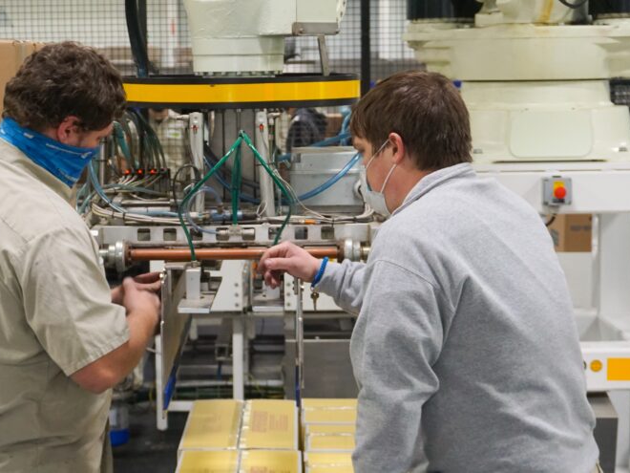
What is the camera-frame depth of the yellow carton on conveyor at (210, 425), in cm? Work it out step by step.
Edges: (185, 424), (239, 424)
True size parallel to the image plane ~ 16.3 cm
Size in pixels = 239 - 185 = 54 px
Focal length ~ 1000 px
Depth = focal length * true size / size in pixels = 1000 * 16.3 / 54 = 301.9 cm
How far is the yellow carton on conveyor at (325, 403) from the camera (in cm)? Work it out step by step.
Edges: (301, 403), (356, 403)
True size parallel to the image plane ~ 17.8 cm
Size in pixels = 356 - 301 = 55 px
Depth = focal length * true size / size in pixels = 1000 * 17.8 / 55 = 323.6 cm
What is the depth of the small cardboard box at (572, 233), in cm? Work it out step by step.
Edges: (547, 225), (592, 225)
True size parallel to the image plane ~ 22.3 cm
Size in pixels = 592 - 547 = 45 px
Depth = focal length * true size / size in pixels = 1000 * 22.3 / 45 = 495.6 cm
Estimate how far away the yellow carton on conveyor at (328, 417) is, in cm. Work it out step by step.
Edges: (301, 417), (356, 416)
True size parallel to the image plane ~ 16.8 cm
Size in pixels = sqrt((356 - 301)**2 + (417 - 416)**2) = 55 px
Depth = focal length * true size / size in pixels = 1000 * 16.8 / 55 = 305.5 cm
